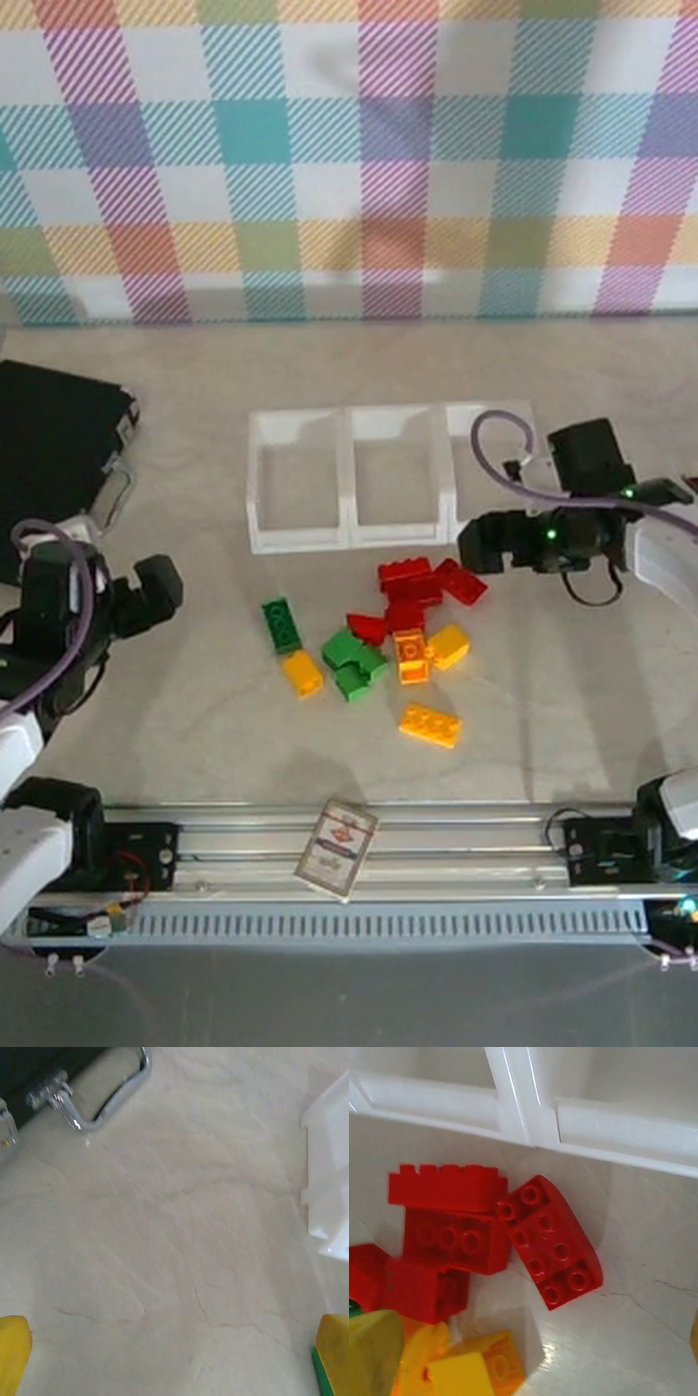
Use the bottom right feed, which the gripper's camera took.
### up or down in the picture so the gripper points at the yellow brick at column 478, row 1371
Down.

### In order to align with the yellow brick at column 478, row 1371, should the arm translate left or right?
Left.

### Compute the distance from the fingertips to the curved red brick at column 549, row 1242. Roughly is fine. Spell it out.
Seven centimetres.

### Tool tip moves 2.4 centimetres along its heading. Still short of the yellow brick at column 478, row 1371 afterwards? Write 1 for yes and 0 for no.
1

